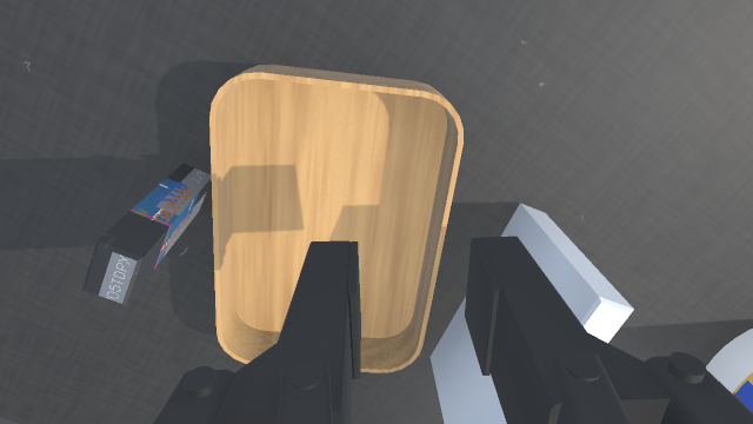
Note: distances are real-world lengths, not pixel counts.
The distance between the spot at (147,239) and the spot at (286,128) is 6cm.
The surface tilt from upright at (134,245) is 0°.
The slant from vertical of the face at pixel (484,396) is 0°.
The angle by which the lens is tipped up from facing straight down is 24°.
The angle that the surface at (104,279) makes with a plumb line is 90°.
